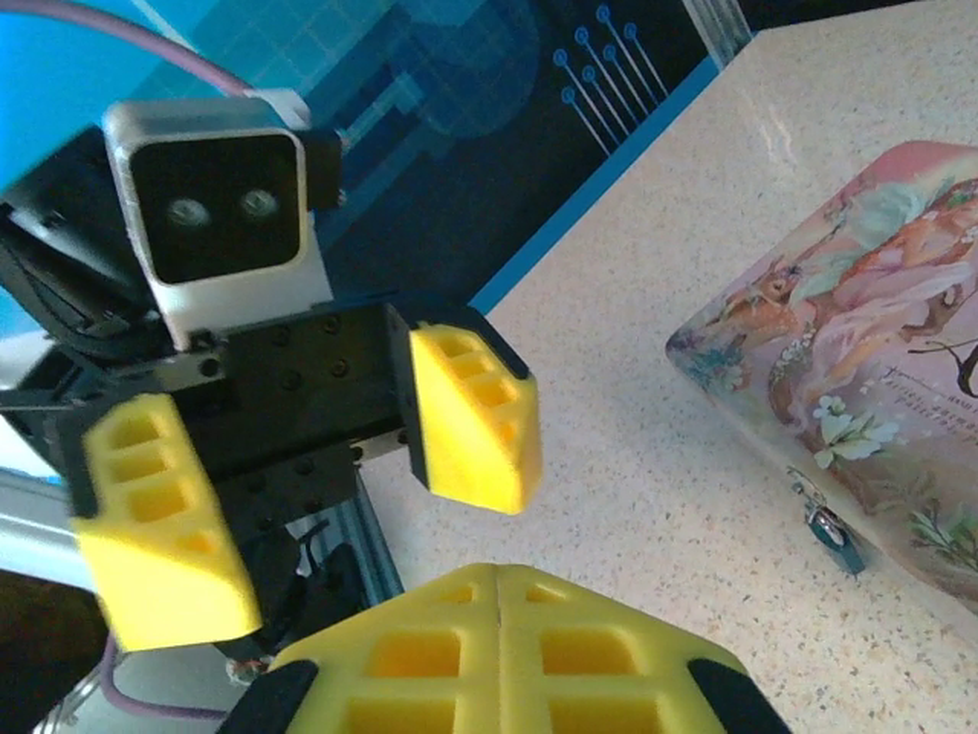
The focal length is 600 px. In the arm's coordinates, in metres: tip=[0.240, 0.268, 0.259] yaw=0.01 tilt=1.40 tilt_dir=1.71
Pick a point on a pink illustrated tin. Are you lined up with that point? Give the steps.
Pink illustrated tin: pixel (864, 337)
Going straight down, the gripper lands: below the picture
Error right in the picture ≈ 0.090 m
Error up in the picture ≈ 0.170 m
Picture right, in the arm's axes = (cos(yaw), sin(yaw)) = (cos(0.01), sin(0.01)) = (1.000, 0.010)
Picture up, in the arm's axes = (-sin(yaw), cos(yaw)) = (-0.010, 1.000)
Move = error right · picture right + error up · picture up = 0.090 · (1.000, 0.010) + 0.170 · (-0.010, 1.000) = (0.088, 0.171) m
New position = tip + move = (0.240, 0.268) + (0.088, 0.171) = (0.328, 0.439) m
Distance to move = √(0.088² + 0.171²) = 0.192 m
Lined up (within 0.02 m)? 0.192 ≥ 0.02, so no
